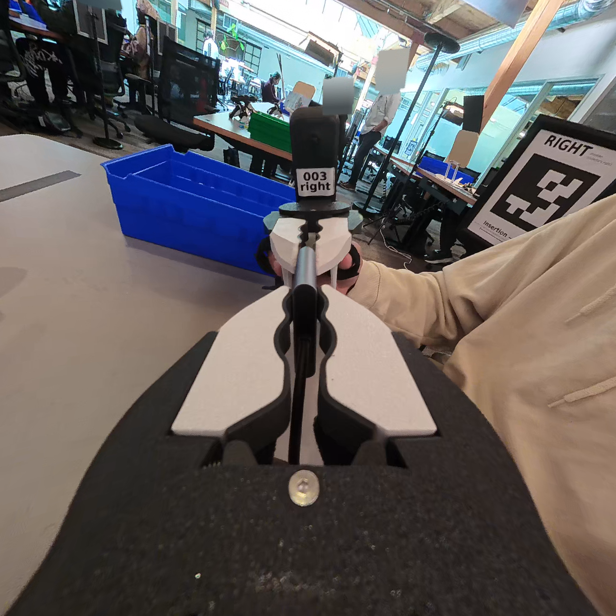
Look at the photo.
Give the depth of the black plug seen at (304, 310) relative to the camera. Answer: 4.6 in
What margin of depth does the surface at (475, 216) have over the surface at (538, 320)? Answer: 15.5 in
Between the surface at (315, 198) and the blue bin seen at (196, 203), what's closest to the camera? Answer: The surface at (315, 198)
